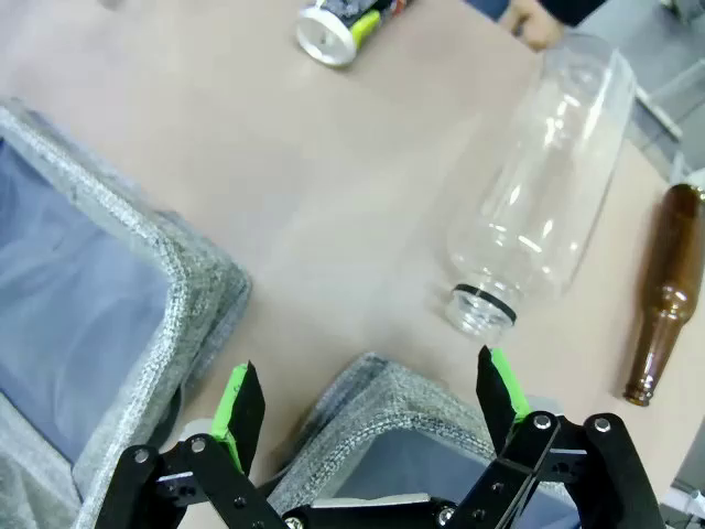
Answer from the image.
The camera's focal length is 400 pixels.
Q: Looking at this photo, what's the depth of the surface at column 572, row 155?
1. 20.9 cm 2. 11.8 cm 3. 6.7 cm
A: 1
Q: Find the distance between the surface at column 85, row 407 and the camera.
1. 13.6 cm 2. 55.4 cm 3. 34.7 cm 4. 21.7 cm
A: 4
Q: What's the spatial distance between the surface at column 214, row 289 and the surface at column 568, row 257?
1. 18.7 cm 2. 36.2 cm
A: 1
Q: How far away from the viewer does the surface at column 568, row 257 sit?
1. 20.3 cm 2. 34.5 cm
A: 1
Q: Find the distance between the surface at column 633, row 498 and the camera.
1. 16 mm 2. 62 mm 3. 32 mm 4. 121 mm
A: 2
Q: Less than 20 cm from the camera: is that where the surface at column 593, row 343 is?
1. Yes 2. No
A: 2
